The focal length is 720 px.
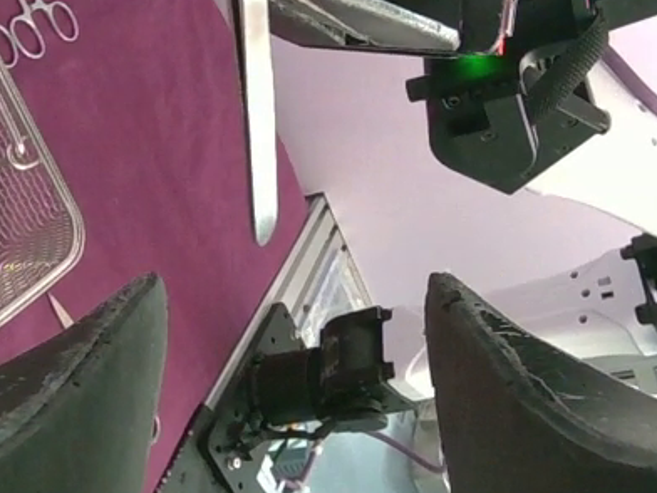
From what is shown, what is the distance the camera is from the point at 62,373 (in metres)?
0.090

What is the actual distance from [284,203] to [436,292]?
0.670 metres

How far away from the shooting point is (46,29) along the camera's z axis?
19.89 inches

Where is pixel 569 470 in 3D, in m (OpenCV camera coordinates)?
(0.022, 0.021, 0.070)

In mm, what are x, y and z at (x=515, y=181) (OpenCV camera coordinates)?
(81, -28, 316)

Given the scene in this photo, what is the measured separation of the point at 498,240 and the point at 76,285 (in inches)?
21.76

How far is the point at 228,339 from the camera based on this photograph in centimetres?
63.9

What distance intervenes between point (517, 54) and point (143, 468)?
8.77 inches

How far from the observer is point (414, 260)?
929mm

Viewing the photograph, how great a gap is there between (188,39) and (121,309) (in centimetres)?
61.6

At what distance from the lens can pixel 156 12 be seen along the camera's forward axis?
2.119 ft

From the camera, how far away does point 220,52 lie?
0.741m

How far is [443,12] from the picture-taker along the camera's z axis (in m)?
0.174

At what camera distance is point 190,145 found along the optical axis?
648mm

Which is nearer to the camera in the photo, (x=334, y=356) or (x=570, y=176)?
(x=570, y=176)

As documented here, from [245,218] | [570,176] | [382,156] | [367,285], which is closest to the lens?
[570,176]

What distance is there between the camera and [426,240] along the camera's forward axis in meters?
0.909

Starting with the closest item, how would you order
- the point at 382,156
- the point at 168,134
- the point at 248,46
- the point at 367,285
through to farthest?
the point at 248,46 < the point at 168,134 < the point at 382,156 < the point at 367,285

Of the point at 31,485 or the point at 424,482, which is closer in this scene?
the point at 31,485

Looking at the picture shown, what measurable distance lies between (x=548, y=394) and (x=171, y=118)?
586mm

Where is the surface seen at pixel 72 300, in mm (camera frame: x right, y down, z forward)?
(-171, 36, 477)
